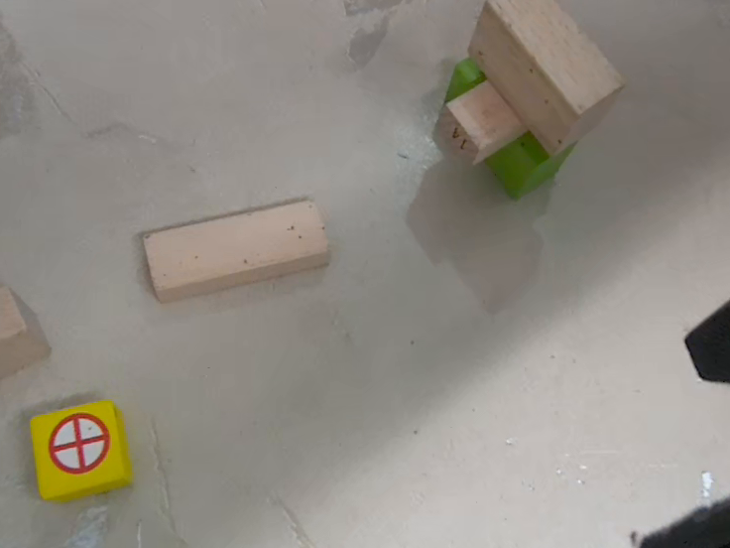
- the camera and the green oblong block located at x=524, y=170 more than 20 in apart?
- no
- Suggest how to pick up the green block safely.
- Take off the blocks on top first.
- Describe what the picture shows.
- Several plain wooden blocks, a yellow block with a red and white circle, and a green block lie on a scuffed grey surface, some of them stacked, with black gripper parts at the right edge.
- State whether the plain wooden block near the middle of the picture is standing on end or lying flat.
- Lying flat.
